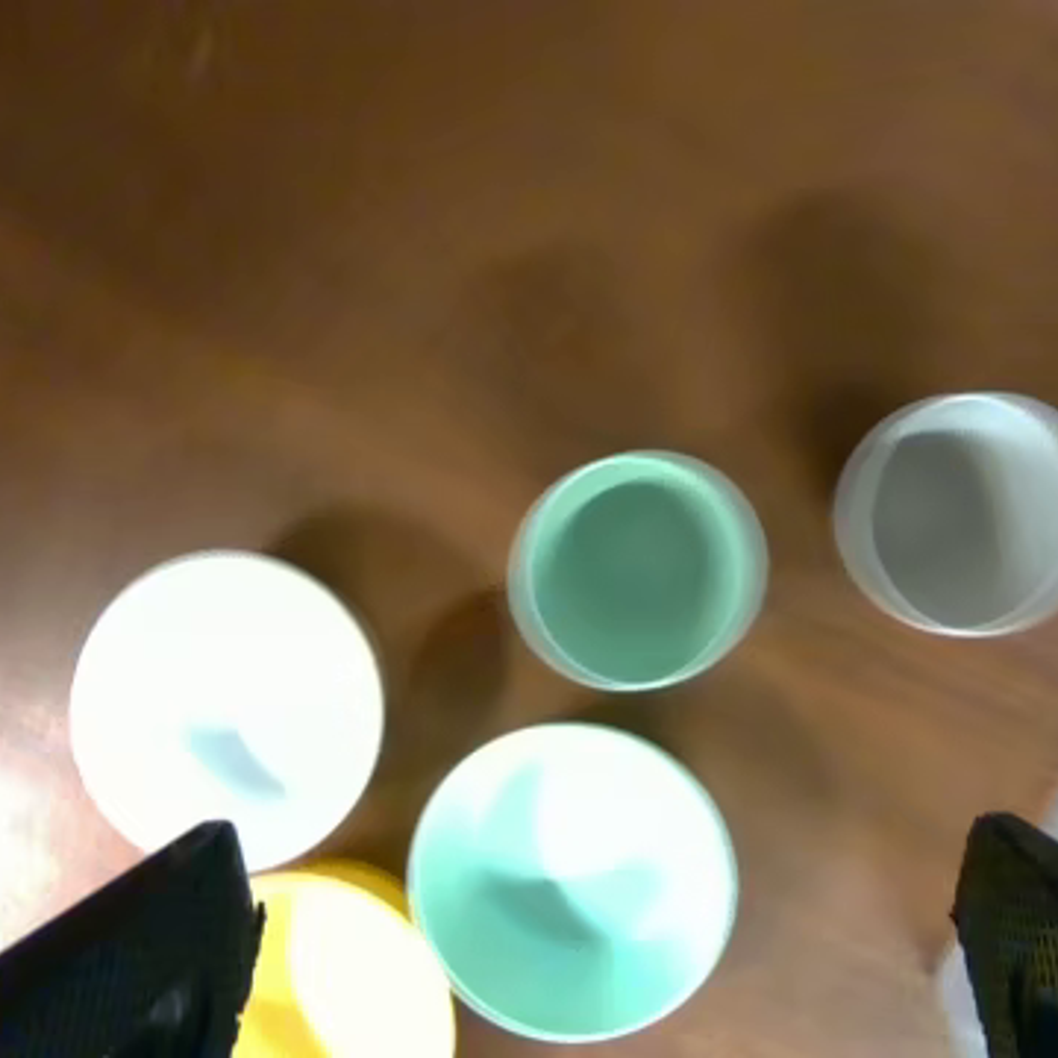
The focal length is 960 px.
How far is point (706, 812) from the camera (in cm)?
36.2
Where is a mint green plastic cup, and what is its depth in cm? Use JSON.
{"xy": [571, 871], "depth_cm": 39.6}
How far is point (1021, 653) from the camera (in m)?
0.386
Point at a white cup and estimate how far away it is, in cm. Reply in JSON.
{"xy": [977, 486], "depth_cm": 37.8}
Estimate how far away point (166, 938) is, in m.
0.077
